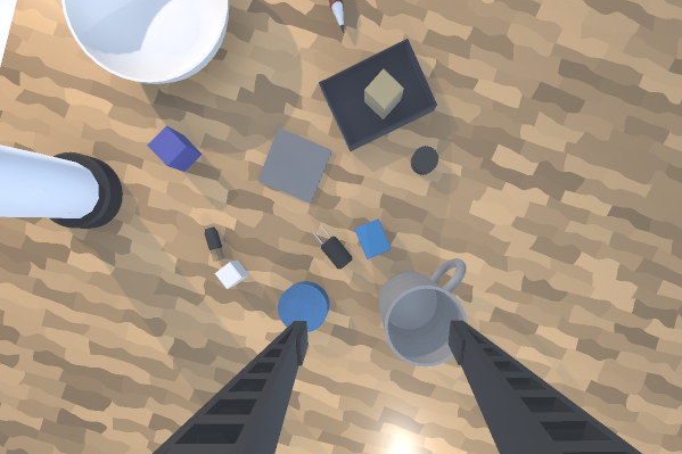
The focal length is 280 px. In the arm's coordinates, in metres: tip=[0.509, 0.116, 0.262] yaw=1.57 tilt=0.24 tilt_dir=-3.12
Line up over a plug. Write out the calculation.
Plug: at (335, 250)
Where the gripper would land: (369, 278)
Offset right in the image ≈ -0.042 m
Offset up in the image ≈ 0.037 m
Image right, in the arm's axes = (cos(yaw), sin(yaw)) = (cos(1.57), sin(1.57)) = (0.001, 1.000)
Image up, in the arm's axes = (-sin(yaw), cos(yaw)) = (-1.000, 0.001)
Move = offset right × image right + offset up × image up = -0.042 × (0.001, 1.000) + 0.037 × (-1.000, 0.001) = (-0.037, -0.042) m
Goal = tip + move = (0.509, 0.116) + (-0.037, -0.042) = (0.472, 0.074) m
Distance to move = √((-0.037)² + (-0.042)²) = 0.056 m
Already lined up (within 0.02 m)? 0.056 ≥ 0.02, so no
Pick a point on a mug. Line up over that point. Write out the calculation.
Mug: at (421, 314)
Where the gripper would land: (369, 278)
Offset right in the image ≈ 0.067 m
Offset up in the image ≈ -0.047 m
Image right, in the arm's axes = (cos(yaw), sin(yaw)) = (cos(1.57), sin(1.57)) = (0.001, 1.000)
Image up, in the arm's axes = (-sin(yaw), cos(yaw)) = (-1.000, 0.001)
Move = offset right × image right + offset up × image up = 0.067 × (0.001, 1.000) + (-0.047) × (-1.000, 0.001) = (0.047, 0.067) m
Goal = tip + move = (0.509, 0.116) + (0.047, 0.067) = (0.556, 0.183) m
Distance to move = √(0.047² + 0.067²) = 0.082 m
Already lined up (within 0.02 m)? 0.082 ≥ 0.02, so no
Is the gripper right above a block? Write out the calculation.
Block: at (372, 239)
Where the gripper would land: (369, 278)
Offset right in the image ≈ 0.003 m
Offset up in the image ≈ 0.051 m
Image right, in the arm's axes = (cos(yaw), sin(yaw)) = (cos(1.57), sin(1.57)) = (0.001, 1.000)
Image up, in the arm's axes = (-sin(yaw), cos(yaw)) = (-1.000, 0.001)
Move = offset right × image right + offset up × image up = 0.003 × (0.001, 1.000) + 0.051 × (-1.000, 0.001) = (-0.051, 0.003) m
Goal = tip + move = (0.509, 0.116) + (-0.051, 0.003) = (0.458, 0.119) m
Distance to move = √((-0.051)² + 0.003²) = 0.051 m
Lined up (within 0.02 m)? 0.051 ≥ 0.02, so no
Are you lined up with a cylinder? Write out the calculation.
Cylinder: at (304, 305)
Where the gripper would land: (369, 278)
Offset right in the image ≈ -0.080 m
Offset up in the image ≈ -0.029 m
Image right, in the arm's axes = (cos(yaw), sin(yaw)) = (cos(1.57), sin(1.57)) = (0.001, 1.000)
Image up, in the arm's axes = (-sin(yaw), cos(yaw)) = (-1.000, 0.001)
Move = offset right × image right + offset up × image up = -0.080 × (0.001, 1.000) + (-0.029) × (-1.000, 0.001) = (0.029, -0.080) m
Goal = tip + move = (0.509, 0.116) + (0.029, -0.080) = (0.538, 0.036) m
Distance to move = √(0.029² + (-0.080)²) = 0.085 m
Lined up (within 0.02 m)? 0.085 ≥ 0.02, so no
